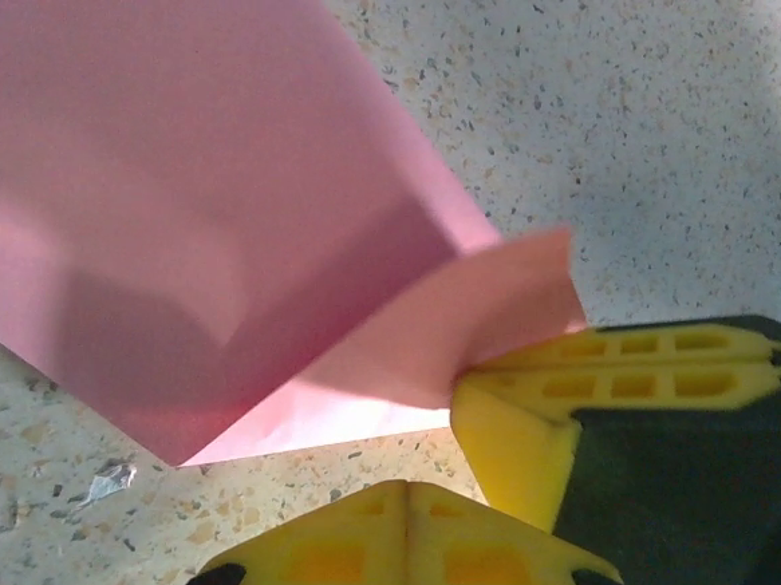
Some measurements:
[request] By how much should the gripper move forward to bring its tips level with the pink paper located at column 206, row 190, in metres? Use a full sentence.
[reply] In the pointing direction, the distance still to close between the jaws and the pink paper located at column 206, row 190 is 0.04 m.
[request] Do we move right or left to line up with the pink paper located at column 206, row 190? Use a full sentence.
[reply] To line up with the pink paper located at column 206, row 190, the gripper must shift left.
